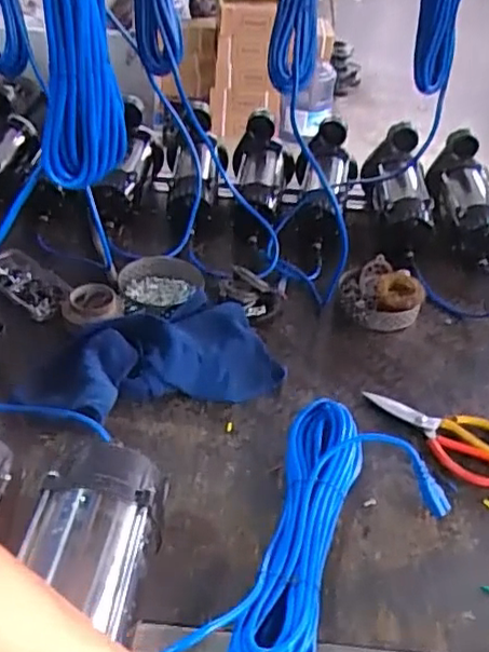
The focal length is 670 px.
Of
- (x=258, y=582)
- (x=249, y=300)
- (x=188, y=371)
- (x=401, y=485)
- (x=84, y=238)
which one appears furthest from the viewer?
(x=84, y=238)

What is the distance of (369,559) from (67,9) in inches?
23.62

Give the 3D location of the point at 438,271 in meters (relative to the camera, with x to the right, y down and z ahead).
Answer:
(0.344, -0.096, 1.208)

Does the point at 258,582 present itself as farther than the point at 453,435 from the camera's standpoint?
No

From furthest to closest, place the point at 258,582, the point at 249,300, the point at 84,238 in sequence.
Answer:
the point at 84,238, the point at 249,300, the point at 258,582

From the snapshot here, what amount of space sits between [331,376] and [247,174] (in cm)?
55.0

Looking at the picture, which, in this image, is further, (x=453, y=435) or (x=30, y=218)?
(x=30, y=218)

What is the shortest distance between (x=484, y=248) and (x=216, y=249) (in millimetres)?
461

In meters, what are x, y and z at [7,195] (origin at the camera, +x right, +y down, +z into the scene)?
(-0.475, -0.260, 1.333)

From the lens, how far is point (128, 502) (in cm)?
60.9

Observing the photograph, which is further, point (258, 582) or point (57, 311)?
point (57, 311)

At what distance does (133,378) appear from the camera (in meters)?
0.88

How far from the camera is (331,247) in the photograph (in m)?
1.21

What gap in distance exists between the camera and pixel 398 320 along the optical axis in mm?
1029

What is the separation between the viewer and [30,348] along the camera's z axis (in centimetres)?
88.3

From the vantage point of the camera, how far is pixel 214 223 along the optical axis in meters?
1.21

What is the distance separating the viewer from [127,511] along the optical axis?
0.60m

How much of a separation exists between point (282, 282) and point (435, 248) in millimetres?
285

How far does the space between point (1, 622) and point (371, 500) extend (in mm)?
497

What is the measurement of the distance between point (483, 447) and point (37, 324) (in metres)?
0.65

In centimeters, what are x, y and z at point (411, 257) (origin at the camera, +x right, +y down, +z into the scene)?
(28.5, -11.7, 116.2)

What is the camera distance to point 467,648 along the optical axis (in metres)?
0.64

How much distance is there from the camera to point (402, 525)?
2.480 ft
